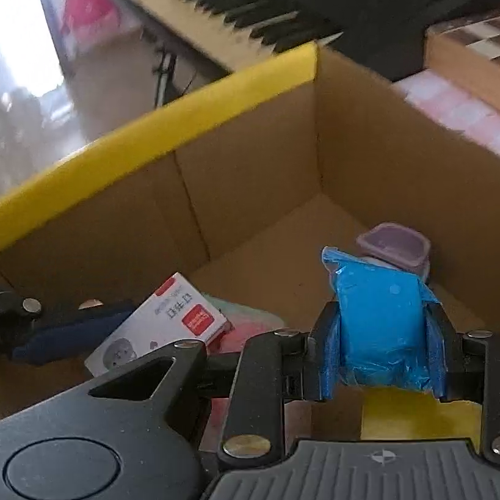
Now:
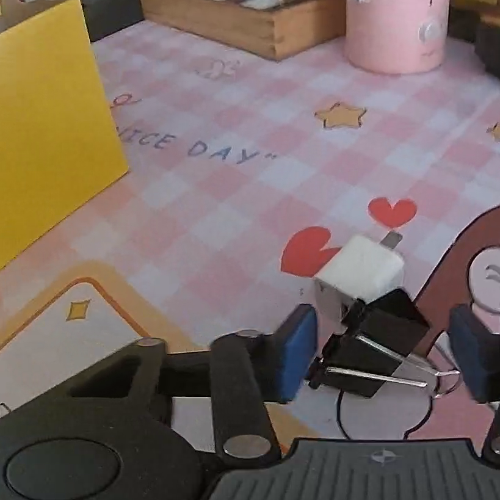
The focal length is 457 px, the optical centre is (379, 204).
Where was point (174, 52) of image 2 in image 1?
out of view
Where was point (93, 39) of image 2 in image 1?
hidden
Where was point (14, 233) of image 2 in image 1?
out of view
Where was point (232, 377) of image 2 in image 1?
on the gripper
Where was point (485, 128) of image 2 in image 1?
out of view
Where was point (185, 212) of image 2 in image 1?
out of view
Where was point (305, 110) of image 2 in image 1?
out of view
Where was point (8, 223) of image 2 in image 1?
out of view
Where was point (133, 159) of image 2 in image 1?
out of view
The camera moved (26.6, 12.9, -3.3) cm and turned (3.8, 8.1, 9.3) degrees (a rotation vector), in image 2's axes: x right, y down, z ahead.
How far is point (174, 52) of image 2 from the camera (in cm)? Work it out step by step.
Same point in image 1: out of view, so can't triangulate
Depth by eye: about 39.9 cm
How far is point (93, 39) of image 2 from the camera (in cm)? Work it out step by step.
Same point in image 1: hidden, so can't triangulate
Depth by eye: about 45.9 cm
